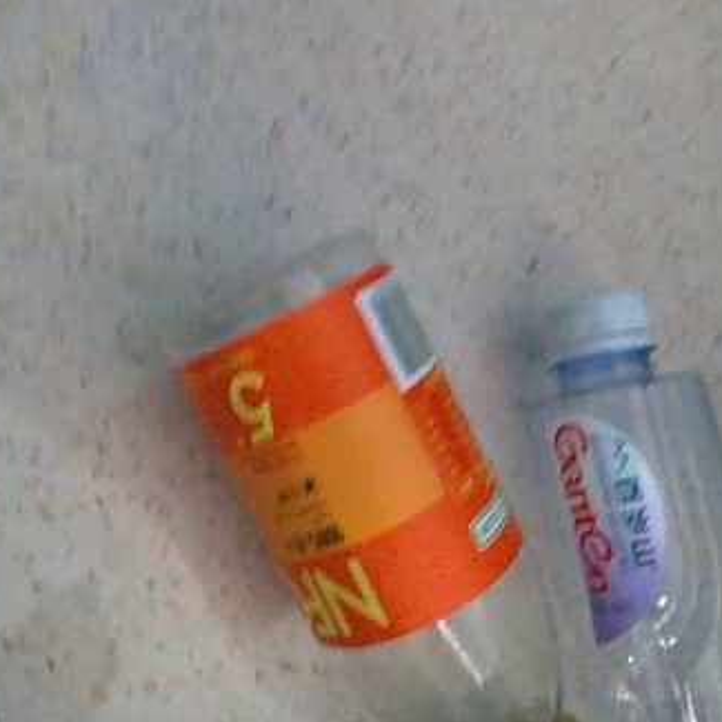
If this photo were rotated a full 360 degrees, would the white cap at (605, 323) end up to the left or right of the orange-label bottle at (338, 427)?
right

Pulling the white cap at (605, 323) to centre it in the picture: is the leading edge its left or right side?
left

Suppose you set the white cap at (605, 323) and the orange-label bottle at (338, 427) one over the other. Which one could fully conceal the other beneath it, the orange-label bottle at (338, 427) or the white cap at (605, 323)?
the orange-label bottle

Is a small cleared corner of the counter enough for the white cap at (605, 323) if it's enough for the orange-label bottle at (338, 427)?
yes

